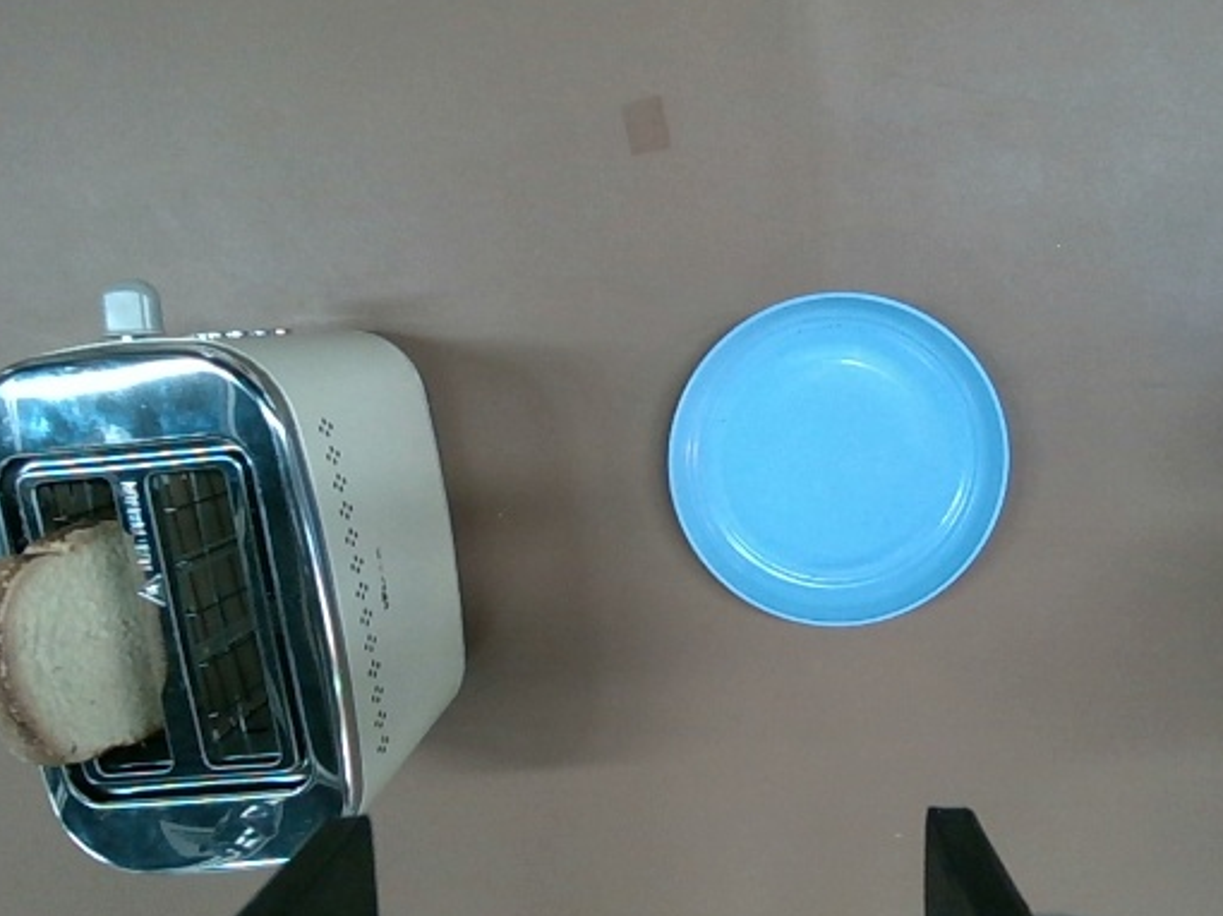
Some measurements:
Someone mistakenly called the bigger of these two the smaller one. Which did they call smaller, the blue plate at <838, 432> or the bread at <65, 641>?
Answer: The blue plate
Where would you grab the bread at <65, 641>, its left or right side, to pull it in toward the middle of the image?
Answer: Right
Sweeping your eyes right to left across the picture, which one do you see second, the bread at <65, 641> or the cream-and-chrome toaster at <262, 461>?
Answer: The bread
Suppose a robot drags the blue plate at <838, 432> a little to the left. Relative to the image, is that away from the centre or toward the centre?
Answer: Toward the centre
